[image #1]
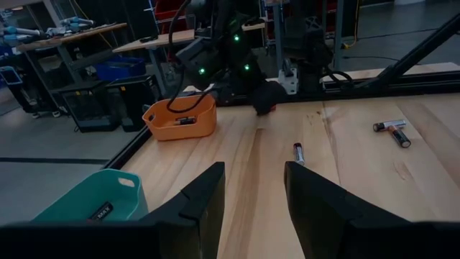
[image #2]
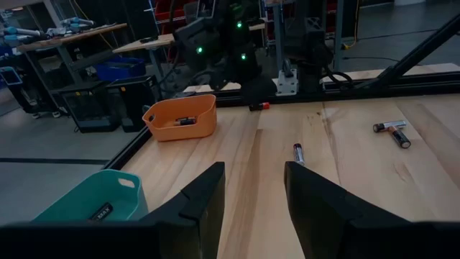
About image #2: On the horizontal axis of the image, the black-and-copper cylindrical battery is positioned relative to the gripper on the right.
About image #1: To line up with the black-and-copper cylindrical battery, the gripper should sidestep right.
